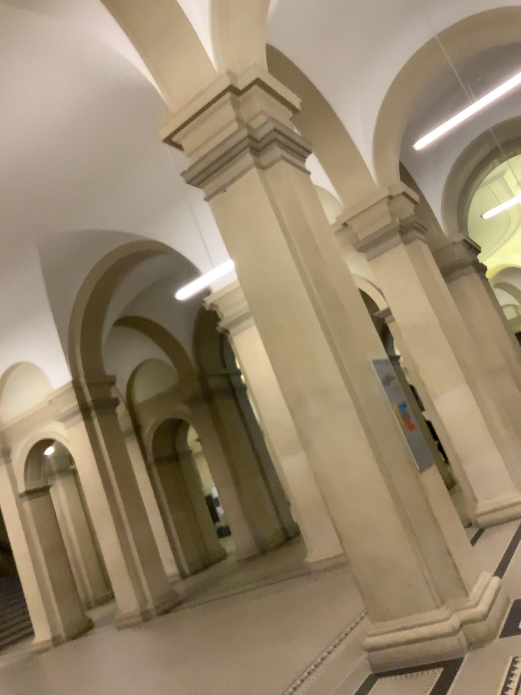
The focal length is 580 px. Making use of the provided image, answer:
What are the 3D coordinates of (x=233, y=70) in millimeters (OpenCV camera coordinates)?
(-215, -2256, 4887)

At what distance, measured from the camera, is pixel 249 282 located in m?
4.87

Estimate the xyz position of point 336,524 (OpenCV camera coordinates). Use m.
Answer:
(0.59, 1.40, 4.44)

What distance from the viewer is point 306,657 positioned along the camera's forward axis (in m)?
4.85

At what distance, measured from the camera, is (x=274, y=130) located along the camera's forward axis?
4.98 metres

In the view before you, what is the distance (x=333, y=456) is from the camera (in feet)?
14.5

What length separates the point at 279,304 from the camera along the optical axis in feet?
15.5

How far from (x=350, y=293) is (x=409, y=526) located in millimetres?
1880

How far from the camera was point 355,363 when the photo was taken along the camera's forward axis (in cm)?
452

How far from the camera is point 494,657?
12.0 ft

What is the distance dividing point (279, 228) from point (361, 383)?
142cm

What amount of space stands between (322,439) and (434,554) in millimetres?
1125

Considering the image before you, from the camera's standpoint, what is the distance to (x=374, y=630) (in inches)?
167

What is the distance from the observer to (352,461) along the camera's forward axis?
436cm

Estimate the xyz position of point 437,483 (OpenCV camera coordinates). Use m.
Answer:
(1.39, 1.12, 4.57)
